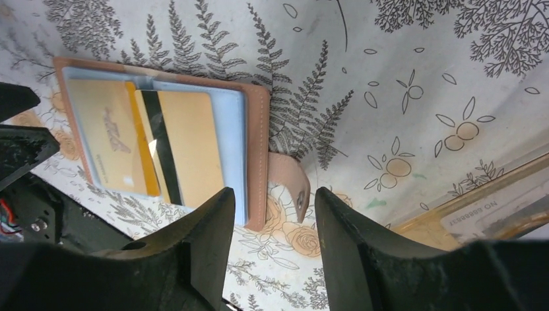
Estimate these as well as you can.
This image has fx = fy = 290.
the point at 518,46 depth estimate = 11.8 cm
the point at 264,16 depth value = 14.5 cm
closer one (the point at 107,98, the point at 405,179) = the point at 405,179
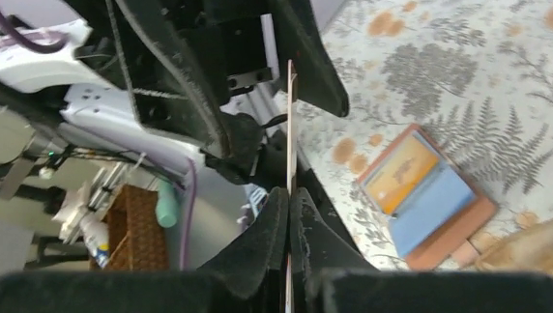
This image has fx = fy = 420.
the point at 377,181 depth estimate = 49.9 cm
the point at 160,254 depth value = 82.9 cm
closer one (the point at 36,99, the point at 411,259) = the point at 411,259
